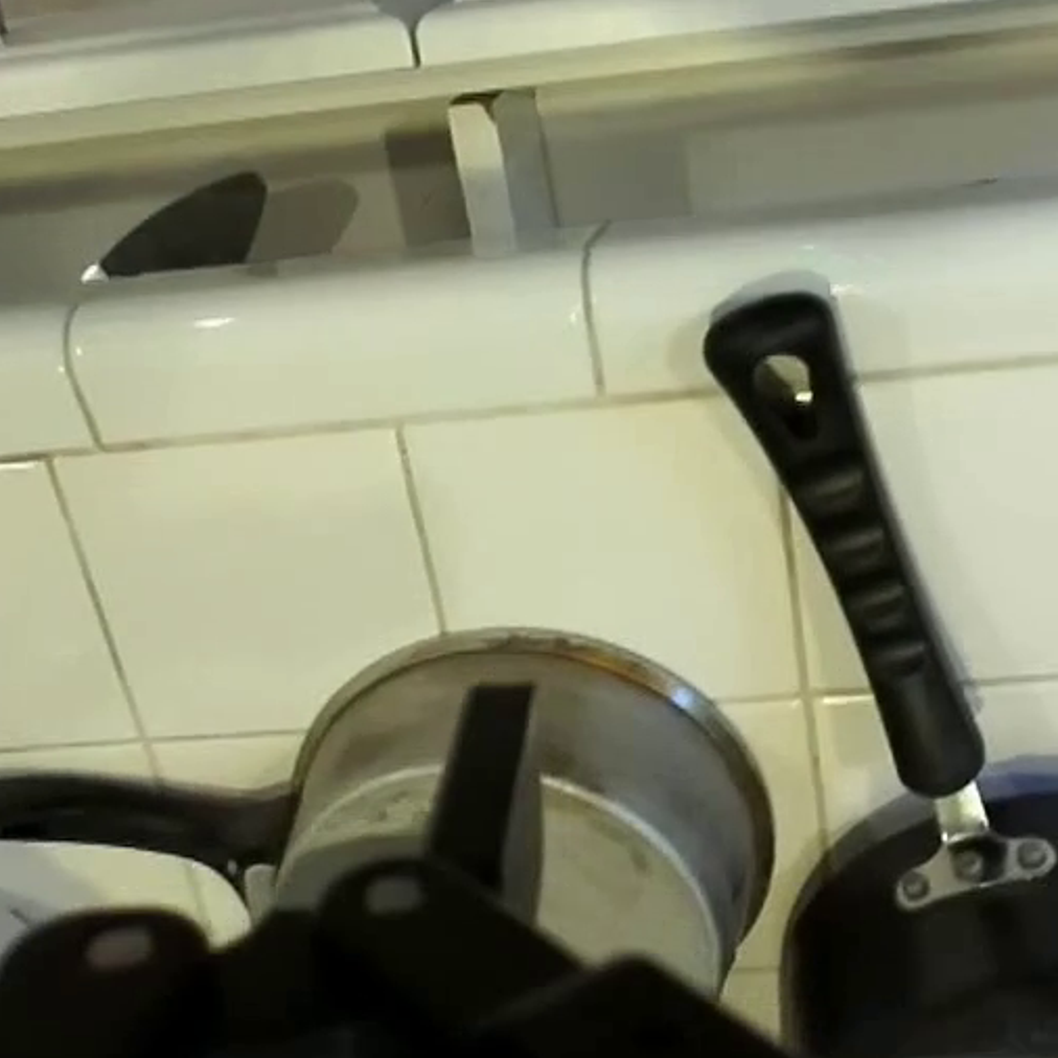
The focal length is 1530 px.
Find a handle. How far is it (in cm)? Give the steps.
Position in the image: (770, 350)
Edge pixels: (752, 301), (975, 778)
Apparent size = sqrt((975 - 752)**2 + (778 - 301)**2) = 527 px
Real size ~ 15.3 cm
Distance = focal length * real size / apparent size = 1530 * 15.3 / 527 = 44.4 cm
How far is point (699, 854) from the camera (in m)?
0.452
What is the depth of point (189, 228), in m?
0.562
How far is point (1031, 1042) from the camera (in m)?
0.418
